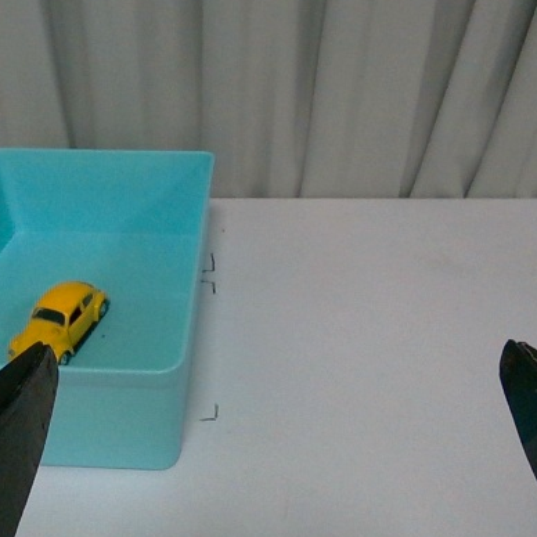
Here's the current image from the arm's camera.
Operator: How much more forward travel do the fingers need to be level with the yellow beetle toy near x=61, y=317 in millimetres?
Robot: 255 millimeters
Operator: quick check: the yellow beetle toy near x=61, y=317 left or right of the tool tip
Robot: left
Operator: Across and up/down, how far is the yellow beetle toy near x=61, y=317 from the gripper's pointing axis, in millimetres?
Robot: left by 130 millimeters, down by 199 millimeters
